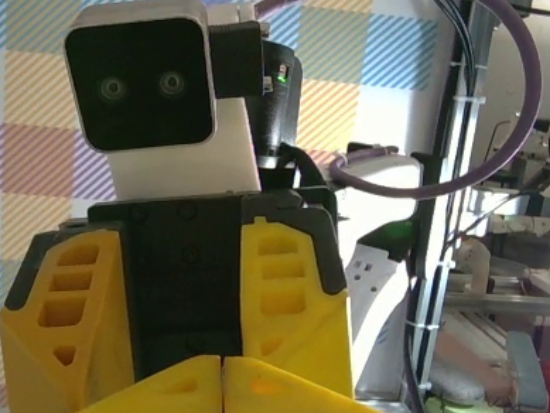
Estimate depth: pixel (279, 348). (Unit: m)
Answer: 0.116 meters.
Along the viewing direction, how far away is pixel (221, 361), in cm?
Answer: 8.9 centimeters.
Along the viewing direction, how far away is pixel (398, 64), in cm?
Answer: 71.6 centimeters.
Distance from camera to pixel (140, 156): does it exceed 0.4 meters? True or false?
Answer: False.
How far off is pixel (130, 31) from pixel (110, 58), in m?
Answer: 0.010 meters.
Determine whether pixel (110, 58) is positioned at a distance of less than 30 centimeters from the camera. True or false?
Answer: True.
